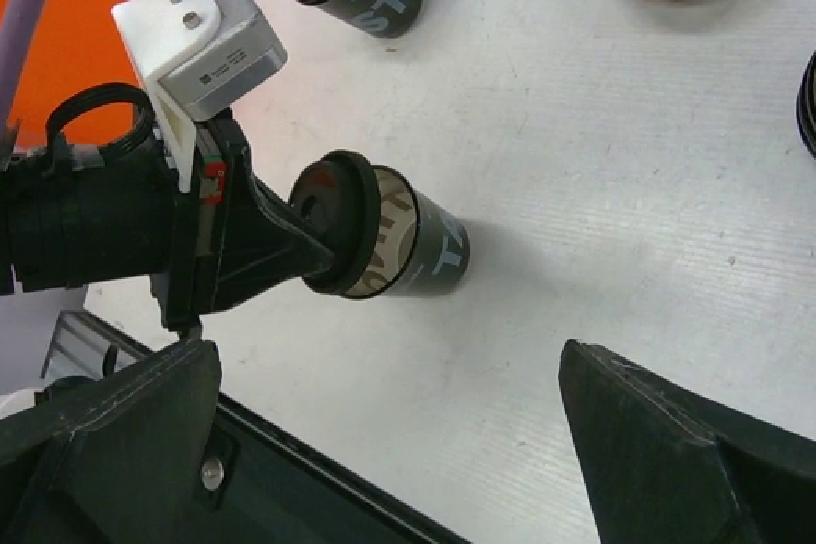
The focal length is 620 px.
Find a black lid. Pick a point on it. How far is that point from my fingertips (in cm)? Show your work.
Where the fingertips would meet: pixel (377, 320), depth ≈ 14.9 cm
Black lid: pixel (335, 193), depth ≈ 35.6 cm
Ahead = object depth - fingertip depth = 35.6 - 14.9 = 20.7 cm
Right of the fingertips ≈ -2.8 cm
Down from the fingertips ≈ -4.7 cm
Distance = sqrt(ahead^2 + right^2 + down^2) = sqrt(20.7^2 + (-2.8)^2 + (-4.7)^2) = 21.4 cm
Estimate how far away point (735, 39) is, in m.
0.37
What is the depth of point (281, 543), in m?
0.51
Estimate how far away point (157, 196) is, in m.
0.25
